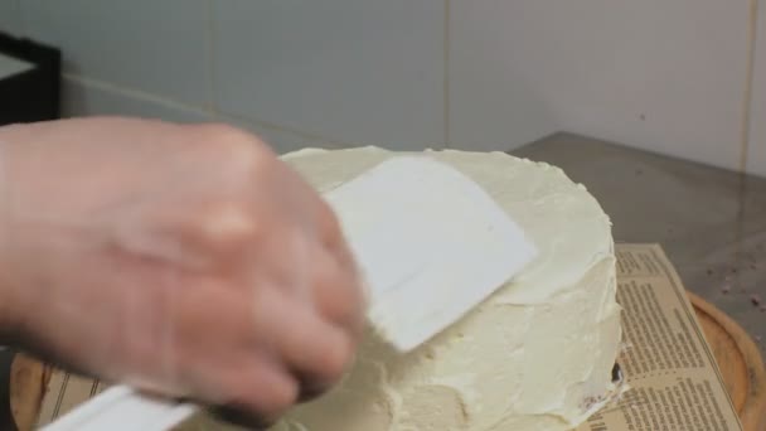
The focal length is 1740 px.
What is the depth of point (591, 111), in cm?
94.1
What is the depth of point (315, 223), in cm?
51.3
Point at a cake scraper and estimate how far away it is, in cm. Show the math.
Location: (426, 246)
Edges: (363, 173), (476, 304)
Size in pixels = sqrt((476 - 363)**2 + (304 - 173)**2) = 173 px
Actual size ~ 6.3 cm
Depth = focal length * actual size / size in pixels = 1740 * 6.3 / 173 = 63.4 cm
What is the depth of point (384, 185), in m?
0.652
